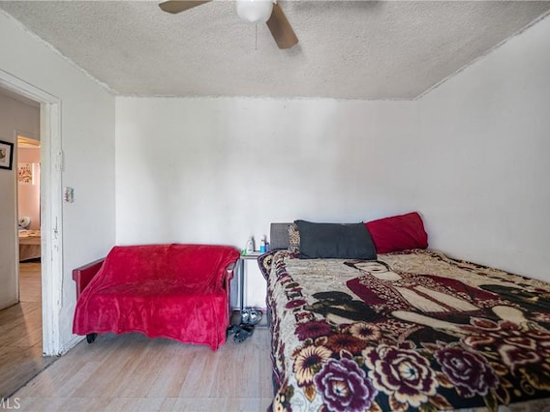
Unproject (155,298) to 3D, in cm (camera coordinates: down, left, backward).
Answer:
(77, 99, -200)

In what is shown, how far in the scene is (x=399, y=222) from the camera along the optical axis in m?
2.59

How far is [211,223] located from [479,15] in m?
2.75

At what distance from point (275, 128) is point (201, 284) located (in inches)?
72.7

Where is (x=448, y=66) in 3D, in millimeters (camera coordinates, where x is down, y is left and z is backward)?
(-1226, -1521, -2173)

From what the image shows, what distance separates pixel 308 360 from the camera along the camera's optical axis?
33.3 inches

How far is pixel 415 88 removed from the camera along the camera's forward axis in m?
2.59

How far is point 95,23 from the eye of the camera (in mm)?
1608

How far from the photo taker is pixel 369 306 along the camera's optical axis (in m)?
1.23

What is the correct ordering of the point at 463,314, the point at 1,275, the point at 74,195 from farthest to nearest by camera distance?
the point at 1,275
the point at 74,195
the point at 463,314

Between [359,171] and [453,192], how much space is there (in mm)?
915

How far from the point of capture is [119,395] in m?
1.52

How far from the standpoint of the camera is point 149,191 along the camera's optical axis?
274cm

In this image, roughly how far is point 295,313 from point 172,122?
2494 millimetres

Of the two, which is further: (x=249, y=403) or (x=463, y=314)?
(x=249, y=403)

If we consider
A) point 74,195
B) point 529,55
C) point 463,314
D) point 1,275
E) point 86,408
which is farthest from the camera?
point 1,275

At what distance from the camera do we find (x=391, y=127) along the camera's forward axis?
2.87 meters

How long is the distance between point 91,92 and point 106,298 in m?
1.95

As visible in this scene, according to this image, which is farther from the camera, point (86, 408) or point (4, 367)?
point (4, 367)

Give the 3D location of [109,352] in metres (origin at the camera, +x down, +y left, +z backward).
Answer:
(1.20, 1.35, -1.96)

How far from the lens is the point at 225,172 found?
277 centimetres

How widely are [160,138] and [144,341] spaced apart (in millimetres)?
2060
